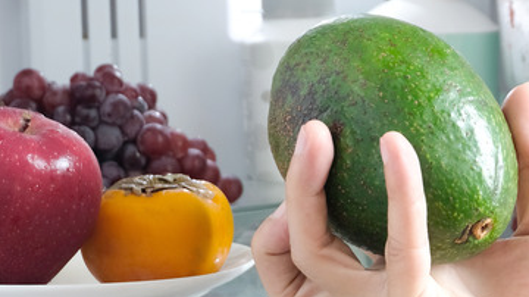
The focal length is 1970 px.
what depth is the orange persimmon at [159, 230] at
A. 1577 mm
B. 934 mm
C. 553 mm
B
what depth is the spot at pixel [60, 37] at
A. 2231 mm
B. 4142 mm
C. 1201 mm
C
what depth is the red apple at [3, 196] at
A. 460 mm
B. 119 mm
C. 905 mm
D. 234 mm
C
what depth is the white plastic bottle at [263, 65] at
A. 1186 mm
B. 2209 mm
A
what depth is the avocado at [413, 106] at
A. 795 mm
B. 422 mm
A
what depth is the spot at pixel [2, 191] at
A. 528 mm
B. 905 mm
B
